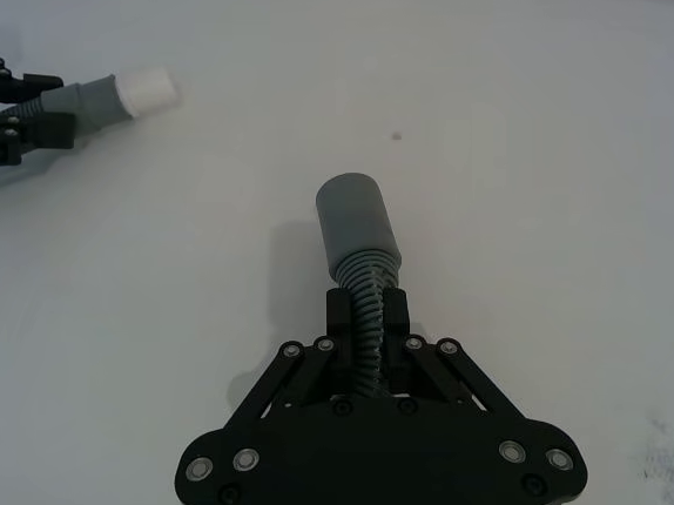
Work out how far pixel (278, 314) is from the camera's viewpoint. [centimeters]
18.0 cm
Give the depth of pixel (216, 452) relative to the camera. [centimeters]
10.3 cm
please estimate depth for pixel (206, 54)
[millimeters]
265 mm
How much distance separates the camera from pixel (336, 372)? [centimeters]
14.6 cm
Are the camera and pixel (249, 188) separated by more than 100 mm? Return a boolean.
true
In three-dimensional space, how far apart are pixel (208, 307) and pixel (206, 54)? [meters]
0.160 m
